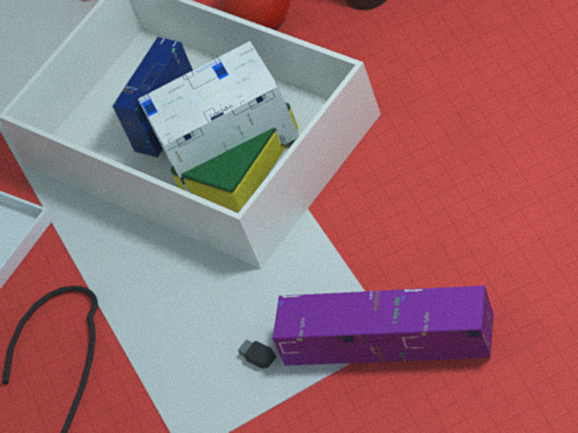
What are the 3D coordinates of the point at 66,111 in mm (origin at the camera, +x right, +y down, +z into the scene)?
(-222, -105, 2061)

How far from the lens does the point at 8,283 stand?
1.956 m

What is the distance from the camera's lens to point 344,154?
1939 millimetres

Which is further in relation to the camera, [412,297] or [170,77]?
[170,77]

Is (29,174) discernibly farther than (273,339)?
Yes

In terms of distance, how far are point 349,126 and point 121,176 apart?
0.217m

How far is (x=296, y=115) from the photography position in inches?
78.34

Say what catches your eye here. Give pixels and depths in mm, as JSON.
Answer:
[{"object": "plug", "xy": [257, 354], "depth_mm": 1816}]

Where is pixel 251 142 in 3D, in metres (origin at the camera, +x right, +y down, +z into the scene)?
(-0.035, -0.069, 1.931)

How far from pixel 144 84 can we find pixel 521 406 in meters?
0.497

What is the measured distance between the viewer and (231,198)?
75.34 inches

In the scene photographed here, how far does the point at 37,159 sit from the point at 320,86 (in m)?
0.285

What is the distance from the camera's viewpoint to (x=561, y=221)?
1837 mm

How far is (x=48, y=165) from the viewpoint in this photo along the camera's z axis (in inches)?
79.06

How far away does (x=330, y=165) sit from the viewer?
192.6 cm

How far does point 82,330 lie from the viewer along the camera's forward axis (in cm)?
189.9

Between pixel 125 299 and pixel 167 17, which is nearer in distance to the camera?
pixel 125 299

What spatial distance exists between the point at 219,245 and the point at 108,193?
0.439 ft
